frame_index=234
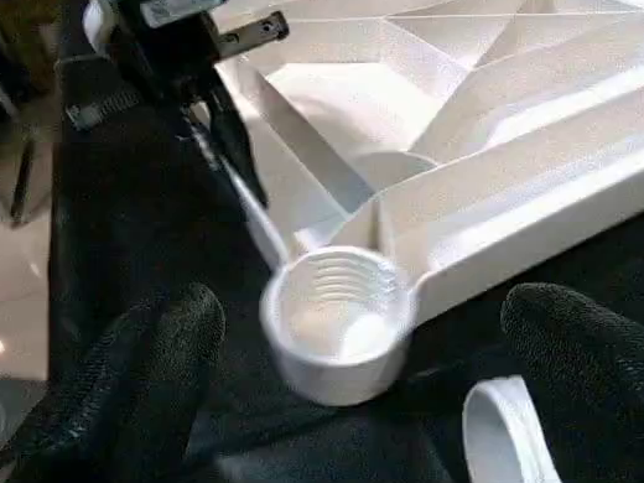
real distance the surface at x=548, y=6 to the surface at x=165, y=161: 35.8 centimetres.
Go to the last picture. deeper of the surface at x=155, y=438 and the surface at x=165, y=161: The surface at x=165, y=161.
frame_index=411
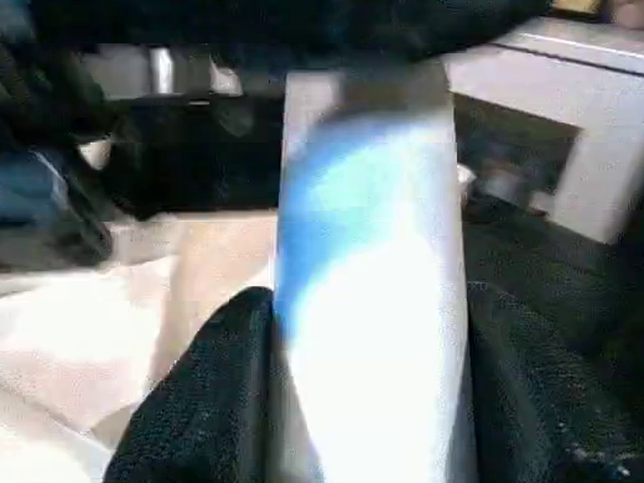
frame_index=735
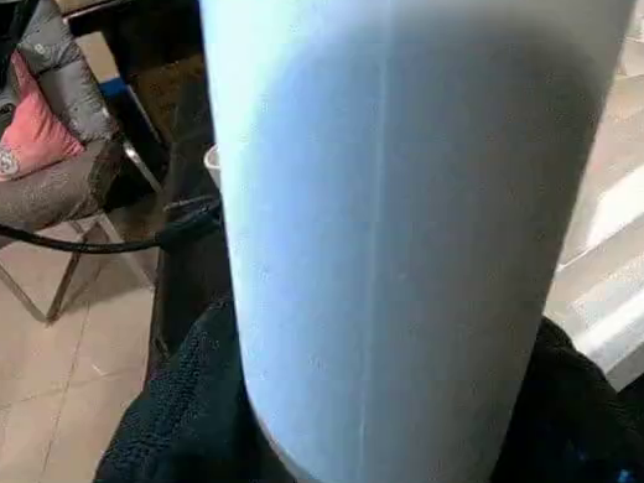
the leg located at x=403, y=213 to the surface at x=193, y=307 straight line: 30.2 centimetres.
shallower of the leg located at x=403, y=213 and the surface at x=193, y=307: The leg located at x=403, y=213.
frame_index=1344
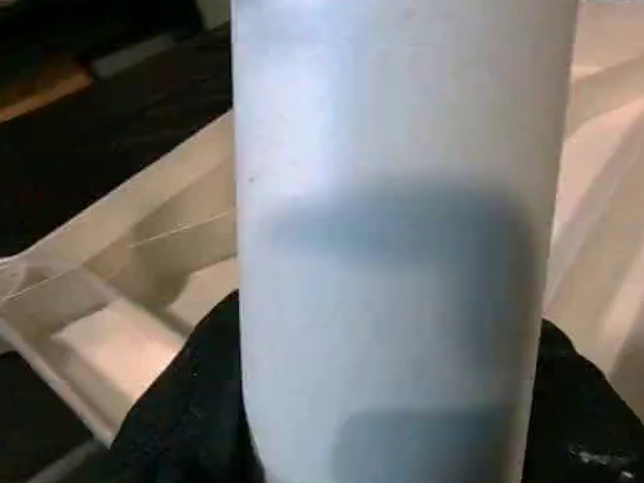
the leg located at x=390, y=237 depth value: 5.7 centimetres.
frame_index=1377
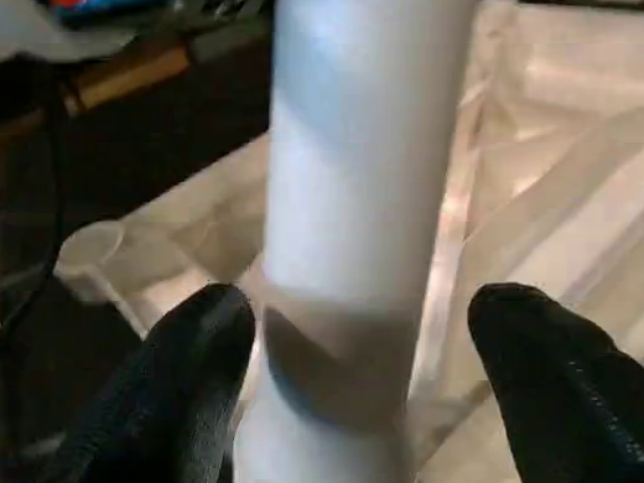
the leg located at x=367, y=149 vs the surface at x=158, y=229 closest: The leg located at x=367, y=149.
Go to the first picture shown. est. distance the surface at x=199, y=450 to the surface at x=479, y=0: 40.3 centimetres.
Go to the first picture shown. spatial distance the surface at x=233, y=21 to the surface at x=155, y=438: 37.5 centimetres.
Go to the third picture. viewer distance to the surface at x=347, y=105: 4.7 centimetres.
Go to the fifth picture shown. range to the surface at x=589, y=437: 6.3 centimetres.
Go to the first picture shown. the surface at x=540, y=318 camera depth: 8.5 centimetres.
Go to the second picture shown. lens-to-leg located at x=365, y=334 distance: 8.4 centimetres.
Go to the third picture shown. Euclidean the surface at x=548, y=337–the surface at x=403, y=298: 3.6 centimetres.
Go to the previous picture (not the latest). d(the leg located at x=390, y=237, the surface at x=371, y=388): 1.9 centimetres.
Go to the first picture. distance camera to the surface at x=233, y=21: 38.4 centimetres.
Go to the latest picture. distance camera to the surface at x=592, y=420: 6.3 centimetres.
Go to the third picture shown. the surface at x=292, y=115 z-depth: 4.9 centimetres.
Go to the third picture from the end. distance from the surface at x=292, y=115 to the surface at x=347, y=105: 0.6 centimetres.
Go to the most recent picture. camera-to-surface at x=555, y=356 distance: 7.2 centimetres.
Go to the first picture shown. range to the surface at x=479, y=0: 41.1 centimetres.
